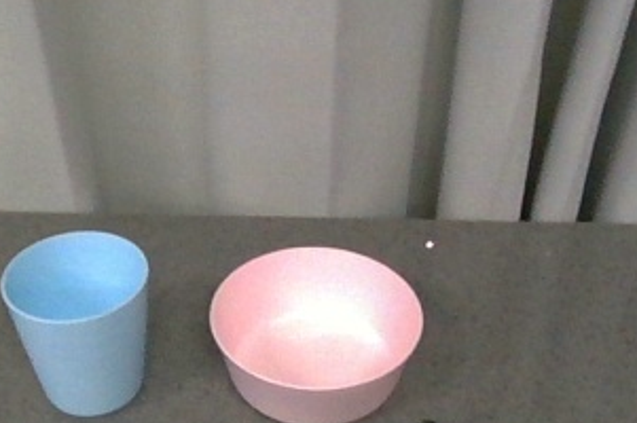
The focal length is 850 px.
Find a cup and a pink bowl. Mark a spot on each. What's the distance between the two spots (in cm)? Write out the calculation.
Cup: at (75, 290), depth ≈ 47.1 cm
Pink bowl: at (316, 326), depth ≈ 52.0 cm
Offset across the image ≈ 13.9 cm
Depth offset = 52.0 - 47.1 = 4.9 cm
Total distance = √(offset across the image² + depth offset²) = √(13.9² + 4.9²) = 14.7 cm
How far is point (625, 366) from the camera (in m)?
0.501
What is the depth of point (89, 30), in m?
0.562
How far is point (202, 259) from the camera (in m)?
0.588
